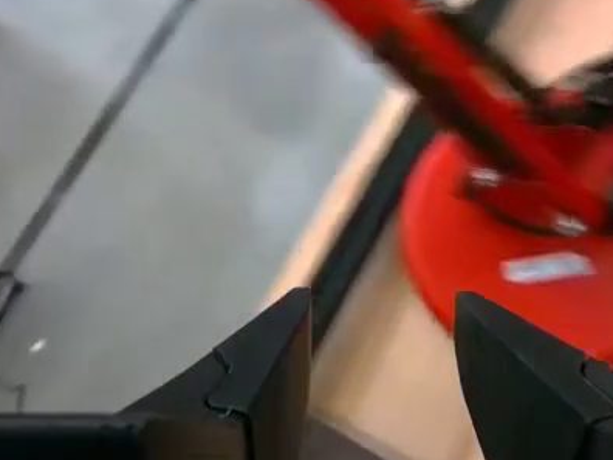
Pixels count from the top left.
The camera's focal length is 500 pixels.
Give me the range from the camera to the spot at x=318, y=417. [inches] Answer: 10.5 in
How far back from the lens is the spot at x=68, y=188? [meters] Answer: 1.624 m
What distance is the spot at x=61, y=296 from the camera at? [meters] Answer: 1.496 m
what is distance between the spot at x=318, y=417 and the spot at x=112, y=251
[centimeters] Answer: 133.7 cm
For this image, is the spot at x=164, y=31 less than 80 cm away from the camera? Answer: No
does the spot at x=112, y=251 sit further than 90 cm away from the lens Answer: Yes
